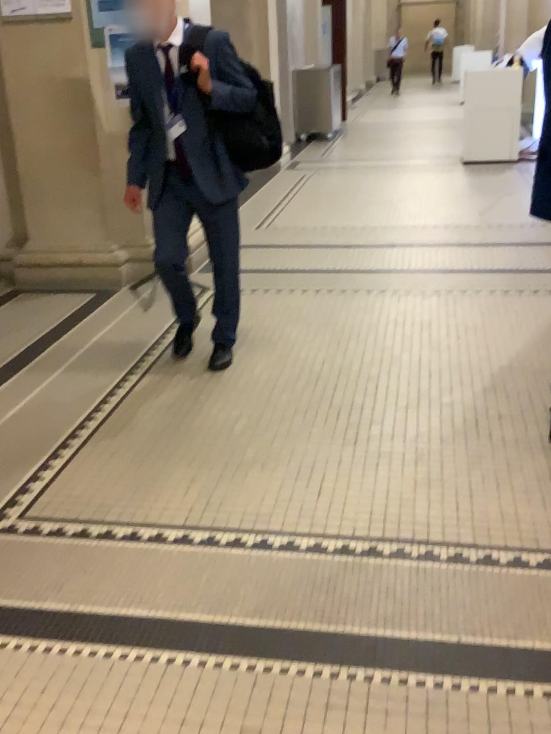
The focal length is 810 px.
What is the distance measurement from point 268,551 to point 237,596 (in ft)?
0.75

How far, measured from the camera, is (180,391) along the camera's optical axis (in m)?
3.52

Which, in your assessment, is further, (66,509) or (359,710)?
(66,509)

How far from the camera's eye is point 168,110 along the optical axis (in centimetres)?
335

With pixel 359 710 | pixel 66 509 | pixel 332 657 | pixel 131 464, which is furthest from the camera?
pixel 131 464

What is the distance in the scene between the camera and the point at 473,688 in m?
1.87

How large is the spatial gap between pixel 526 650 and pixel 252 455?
1.25 meters

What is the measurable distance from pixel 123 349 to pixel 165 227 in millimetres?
730

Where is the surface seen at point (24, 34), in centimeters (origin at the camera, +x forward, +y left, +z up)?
(471, 147, 195)

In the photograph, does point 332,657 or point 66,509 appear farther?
point 66,509

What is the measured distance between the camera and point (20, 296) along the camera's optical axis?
16.2 feet

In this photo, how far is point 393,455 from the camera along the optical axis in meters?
2.92

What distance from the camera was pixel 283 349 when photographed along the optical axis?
3.93 m

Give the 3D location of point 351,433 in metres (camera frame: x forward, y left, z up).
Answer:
(3.10, -0.29, -0.25)

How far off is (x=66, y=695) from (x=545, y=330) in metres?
3.00

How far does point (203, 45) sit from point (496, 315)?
2065 millimetres

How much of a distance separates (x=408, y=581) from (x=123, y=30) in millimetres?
3326

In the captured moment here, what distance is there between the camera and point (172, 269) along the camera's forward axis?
371 cm

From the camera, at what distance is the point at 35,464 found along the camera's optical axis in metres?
2.98

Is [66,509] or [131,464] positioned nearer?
[66,509]

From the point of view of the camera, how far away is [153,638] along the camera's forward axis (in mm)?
2083

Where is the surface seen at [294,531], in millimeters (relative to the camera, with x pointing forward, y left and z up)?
(2508, -58, -506)

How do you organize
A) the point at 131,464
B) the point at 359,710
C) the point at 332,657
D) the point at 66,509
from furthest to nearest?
the point at 131,464
the point at 66,509
the point at 332,657
the point at 359,710
